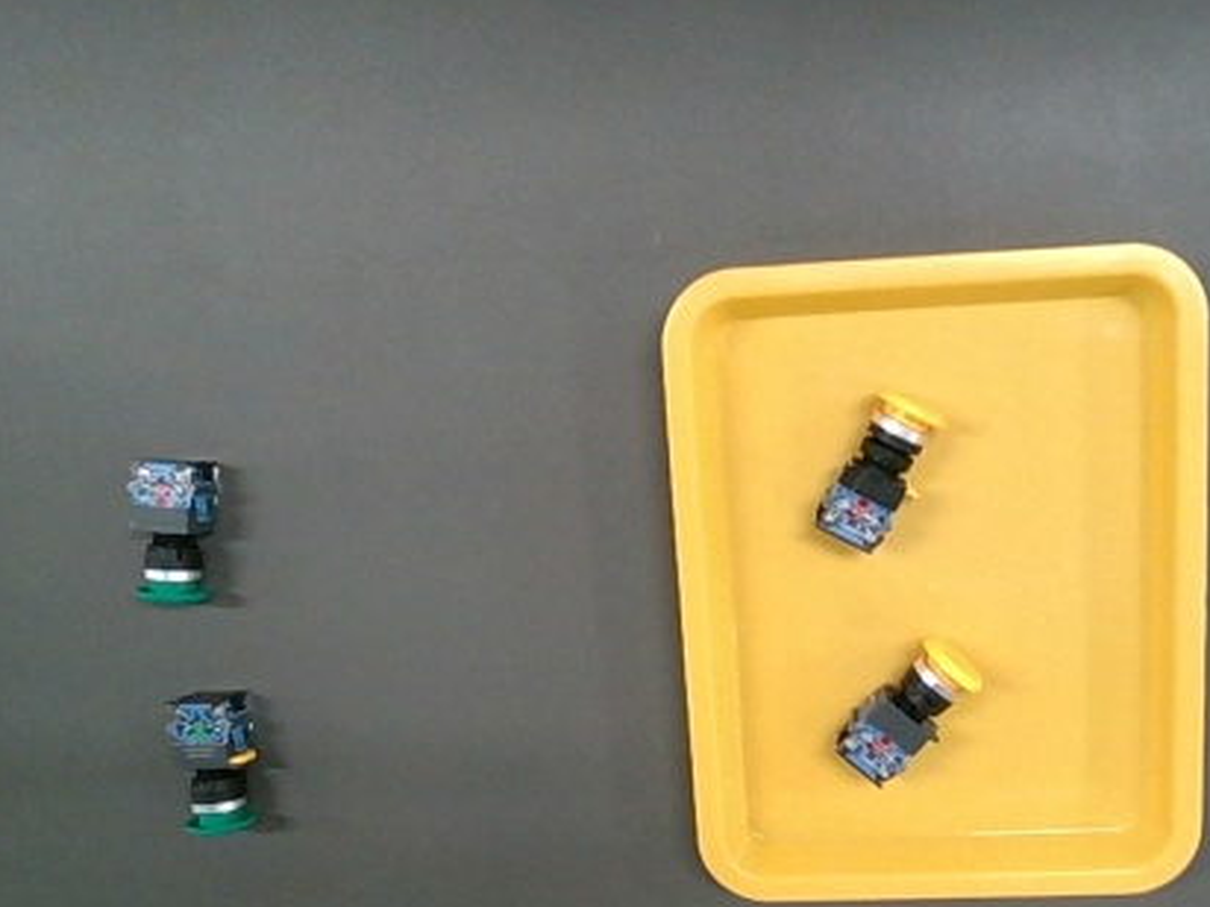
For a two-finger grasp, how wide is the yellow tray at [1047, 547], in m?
About 0.263 m
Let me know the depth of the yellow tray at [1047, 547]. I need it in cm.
About 59.2 cm
